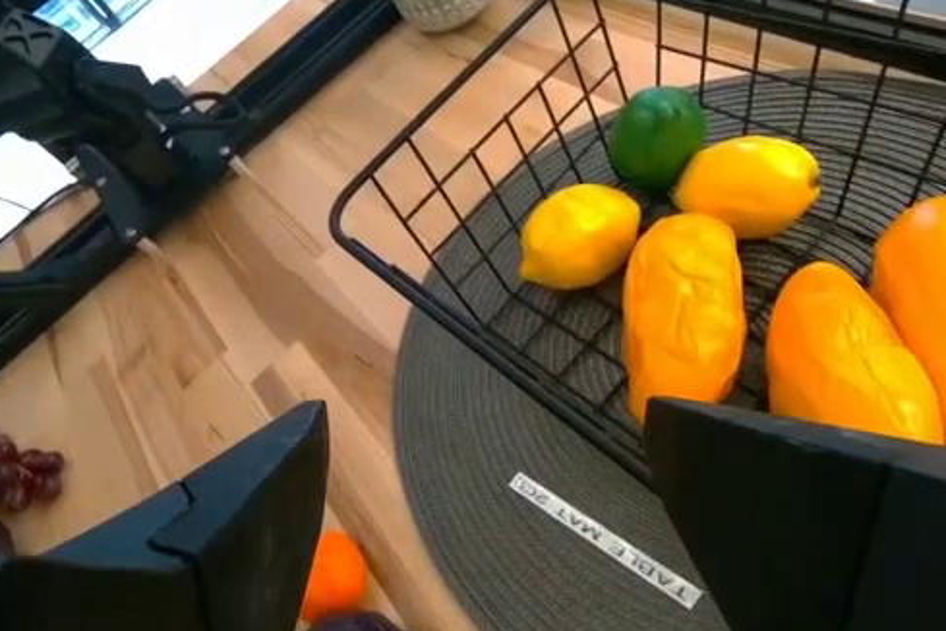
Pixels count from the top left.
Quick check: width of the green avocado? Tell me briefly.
I'd estimate 1.7 in.
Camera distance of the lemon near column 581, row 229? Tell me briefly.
It's about 12.9 in away.
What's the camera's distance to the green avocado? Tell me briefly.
About 13.0 in from the camera.
